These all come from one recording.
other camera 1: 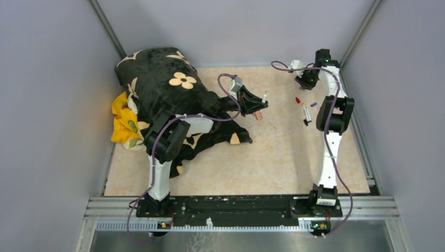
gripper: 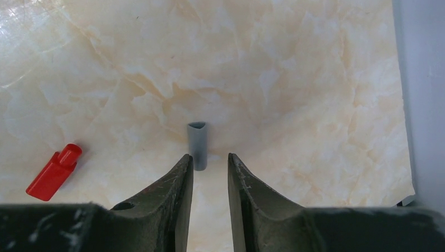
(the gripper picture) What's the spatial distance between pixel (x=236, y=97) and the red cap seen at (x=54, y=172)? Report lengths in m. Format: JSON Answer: {"value_m": 0.114}
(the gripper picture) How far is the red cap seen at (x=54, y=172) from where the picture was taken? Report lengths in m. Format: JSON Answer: {"value_m": 0.130}
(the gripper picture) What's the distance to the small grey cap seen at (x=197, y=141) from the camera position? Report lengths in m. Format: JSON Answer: {"value_m": 0.159}
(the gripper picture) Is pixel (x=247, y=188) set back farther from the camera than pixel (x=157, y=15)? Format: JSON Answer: {"value": false}
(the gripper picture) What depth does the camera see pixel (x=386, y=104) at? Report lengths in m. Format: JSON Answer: {"value_m": 0.204}
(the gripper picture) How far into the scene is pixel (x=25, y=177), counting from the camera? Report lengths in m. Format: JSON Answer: {"value_m": 0.136}
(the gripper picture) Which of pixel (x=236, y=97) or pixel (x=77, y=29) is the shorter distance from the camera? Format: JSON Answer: {"value": "pixel (x=77, y=29)"}
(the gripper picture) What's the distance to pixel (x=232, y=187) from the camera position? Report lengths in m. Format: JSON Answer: {"value_m": 0.121}
